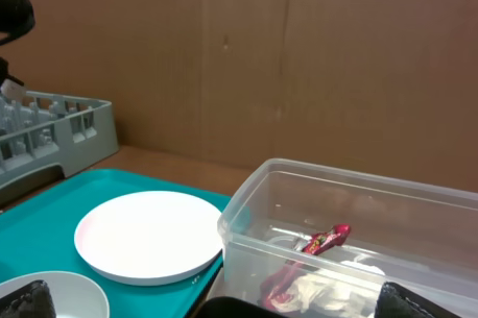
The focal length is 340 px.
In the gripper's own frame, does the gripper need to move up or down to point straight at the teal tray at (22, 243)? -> Move down.
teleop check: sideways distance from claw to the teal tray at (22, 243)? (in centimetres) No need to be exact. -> Should be 24 centimetres to the left.
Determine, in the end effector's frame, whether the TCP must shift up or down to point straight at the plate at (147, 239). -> It's down.
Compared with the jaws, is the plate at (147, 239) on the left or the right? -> I'm going with left.
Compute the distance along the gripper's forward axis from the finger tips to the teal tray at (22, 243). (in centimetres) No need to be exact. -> Approximately 27 centimetres.
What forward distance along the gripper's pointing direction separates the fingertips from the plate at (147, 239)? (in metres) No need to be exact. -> 0.28 metres or so.
